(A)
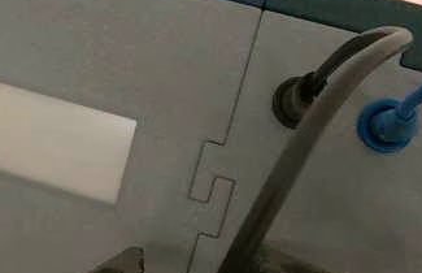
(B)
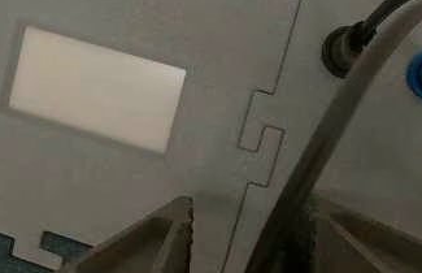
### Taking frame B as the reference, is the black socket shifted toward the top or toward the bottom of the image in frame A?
toward the bottom

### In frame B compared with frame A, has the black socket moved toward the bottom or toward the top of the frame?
toward the top

